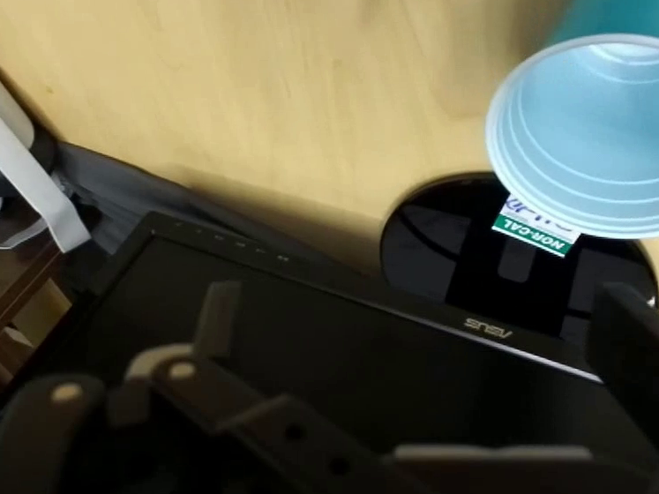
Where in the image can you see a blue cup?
[622, 135]
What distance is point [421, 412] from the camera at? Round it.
Its depth is about 39 centimetres.
